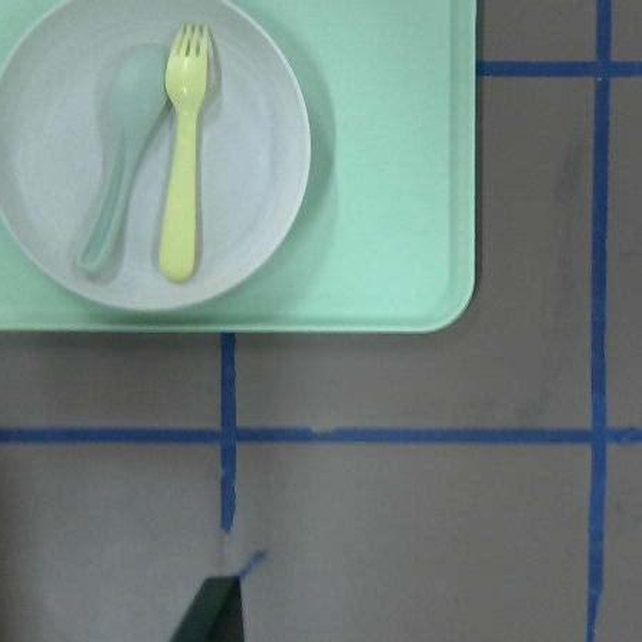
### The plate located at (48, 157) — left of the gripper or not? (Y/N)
Y.

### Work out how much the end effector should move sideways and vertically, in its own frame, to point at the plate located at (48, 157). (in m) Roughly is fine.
Left by 0.23 metres / up by 0.15 metres.

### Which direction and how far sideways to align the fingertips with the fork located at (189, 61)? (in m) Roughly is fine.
Left by 0.14 metres.

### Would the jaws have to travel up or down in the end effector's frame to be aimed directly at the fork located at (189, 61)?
Up.

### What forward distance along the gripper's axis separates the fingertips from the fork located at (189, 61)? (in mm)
273 millimetres.

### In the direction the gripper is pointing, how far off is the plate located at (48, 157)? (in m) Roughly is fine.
0.28 metres.

